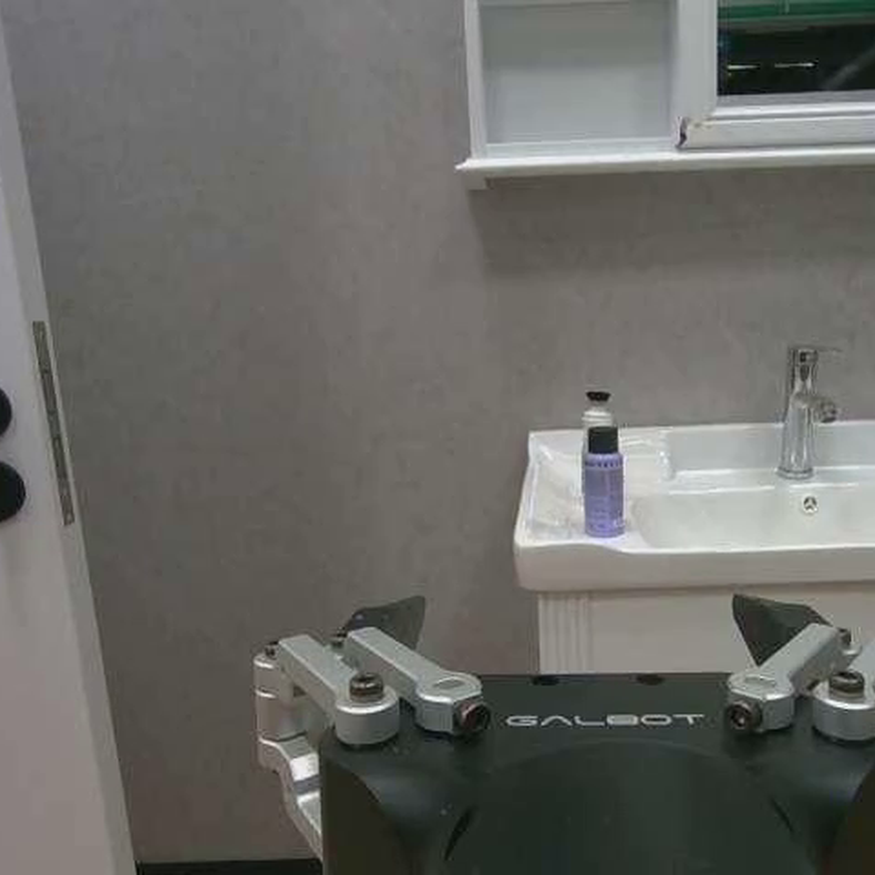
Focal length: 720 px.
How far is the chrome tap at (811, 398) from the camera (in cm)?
106.1
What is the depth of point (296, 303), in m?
1.091
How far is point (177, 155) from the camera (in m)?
1.054
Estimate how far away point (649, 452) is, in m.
1.088
